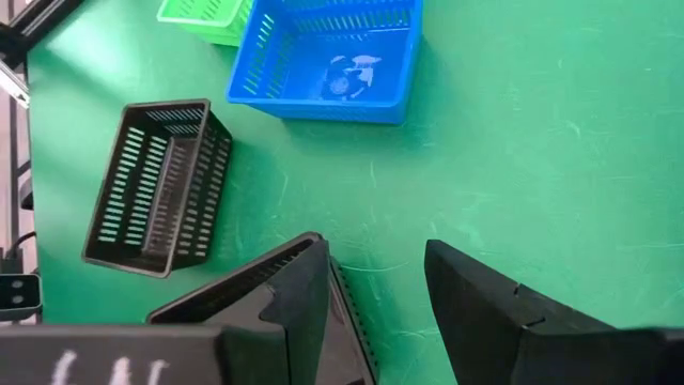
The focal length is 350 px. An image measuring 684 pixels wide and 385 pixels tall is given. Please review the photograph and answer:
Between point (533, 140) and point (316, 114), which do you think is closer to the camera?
point (533, 140)

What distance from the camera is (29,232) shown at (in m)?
0.446

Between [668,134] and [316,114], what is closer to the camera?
[668,134]

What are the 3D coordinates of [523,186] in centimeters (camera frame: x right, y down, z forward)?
(12.2, -0.6, 23.7)

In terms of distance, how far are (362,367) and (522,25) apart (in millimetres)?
269

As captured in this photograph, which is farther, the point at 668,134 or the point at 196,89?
the point at 196,89

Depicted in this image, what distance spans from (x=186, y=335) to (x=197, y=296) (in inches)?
9.39

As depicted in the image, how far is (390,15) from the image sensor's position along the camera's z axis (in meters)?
0.289

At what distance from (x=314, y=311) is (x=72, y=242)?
0.456 meters

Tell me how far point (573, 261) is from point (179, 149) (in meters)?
0.368

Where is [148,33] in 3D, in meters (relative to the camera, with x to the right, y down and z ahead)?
(-0.259, -0.213, 0.453)

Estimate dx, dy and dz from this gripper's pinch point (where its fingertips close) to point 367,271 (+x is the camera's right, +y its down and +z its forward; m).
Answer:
(0.007, 0.039, 0.155)

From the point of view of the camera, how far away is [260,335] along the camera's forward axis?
45mm

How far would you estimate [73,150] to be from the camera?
0.454 metres

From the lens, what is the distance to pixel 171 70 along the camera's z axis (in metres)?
0.414

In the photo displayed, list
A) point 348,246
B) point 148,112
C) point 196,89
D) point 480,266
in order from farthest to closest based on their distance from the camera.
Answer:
point 196,89, point 148,112, point 348,246, point 480,266

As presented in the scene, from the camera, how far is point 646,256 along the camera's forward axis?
0.202 meters

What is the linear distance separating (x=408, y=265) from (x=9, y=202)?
59.2cm

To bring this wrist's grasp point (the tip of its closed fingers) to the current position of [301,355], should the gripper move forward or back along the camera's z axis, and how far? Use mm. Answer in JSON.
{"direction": "back", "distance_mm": 40}

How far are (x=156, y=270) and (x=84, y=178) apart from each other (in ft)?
0.789

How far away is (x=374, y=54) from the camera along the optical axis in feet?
1.001

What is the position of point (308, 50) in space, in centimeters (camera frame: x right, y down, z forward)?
(-3.5, -14.0, 33.4)

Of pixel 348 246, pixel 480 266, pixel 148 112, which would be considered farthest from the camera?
pixel 148 112

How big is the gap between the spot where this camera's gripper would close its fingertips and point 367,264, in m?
0.160

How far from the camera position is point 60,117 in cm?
48.7

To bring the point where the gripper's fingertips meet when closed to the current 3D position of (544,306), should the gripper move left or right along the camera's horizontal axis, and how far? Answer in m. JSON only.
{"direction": "right", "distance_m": 0.027}

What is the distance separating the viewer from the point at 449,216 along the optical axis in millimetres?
250
